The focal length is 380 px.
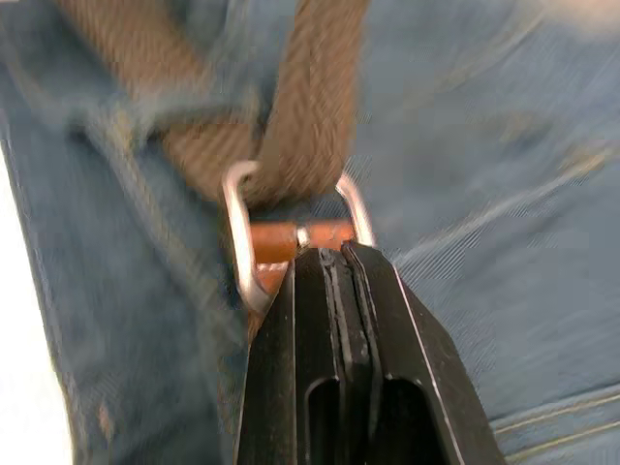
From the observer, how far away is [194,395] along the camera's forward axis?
0.093m

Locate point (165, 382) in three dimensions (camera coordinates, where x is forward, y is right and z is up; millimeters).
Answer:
(94, -36, -38)

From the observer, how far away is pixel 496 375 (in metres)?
0.107

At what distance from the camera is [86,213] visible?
0.118 meters

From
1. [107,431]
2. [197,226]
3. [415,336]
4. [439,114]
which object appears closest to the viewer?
[415,336]

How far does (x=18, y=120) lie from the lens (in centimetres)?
13.1

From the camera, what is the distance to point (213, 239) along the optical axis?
109 mm

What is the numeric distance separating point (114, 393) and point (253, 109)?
95 mm

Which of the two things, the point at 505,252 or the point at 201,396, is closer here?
the point at 201,396

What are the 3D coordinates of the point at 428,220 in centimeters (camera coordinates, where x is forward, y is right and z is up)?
(13.0, 4.0, 0.2)

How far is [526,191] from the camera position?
142 mm

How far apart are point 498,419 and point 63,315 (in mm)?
121

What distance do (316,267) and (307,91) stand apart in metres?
0.046

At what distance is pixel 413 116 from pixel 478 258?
6.7cm

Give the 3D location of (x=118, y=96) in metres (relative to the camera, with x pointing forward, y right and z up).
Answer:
(0.132, -0.066, 0.045)

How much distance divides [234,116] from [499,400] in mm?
117

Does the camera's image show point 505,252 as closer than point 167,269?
No

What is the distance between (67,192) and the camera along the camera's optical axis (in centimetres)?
12.1

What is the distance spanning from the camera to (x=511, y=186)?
0.467 ft

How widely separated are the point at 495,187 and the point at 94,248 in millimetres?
138

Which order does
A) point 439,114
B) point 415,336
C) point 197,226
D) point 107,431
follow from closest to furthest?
point 415,336
point 107,431
point 197,226
point 439,114

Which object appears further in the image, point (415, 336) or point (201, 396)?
point (201, 396)

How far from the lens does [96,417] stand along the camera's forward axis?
0.091m
